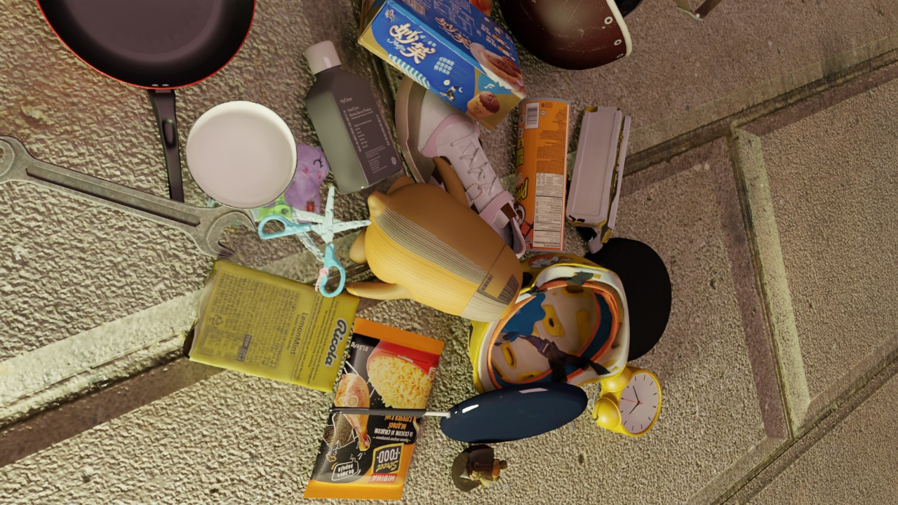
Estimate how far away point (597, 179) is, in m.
0.944
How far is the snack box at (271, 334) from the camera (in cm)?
75.8
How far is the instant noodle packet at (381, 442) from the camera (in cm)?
82.6
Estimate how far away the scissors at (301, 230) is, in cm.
73.5
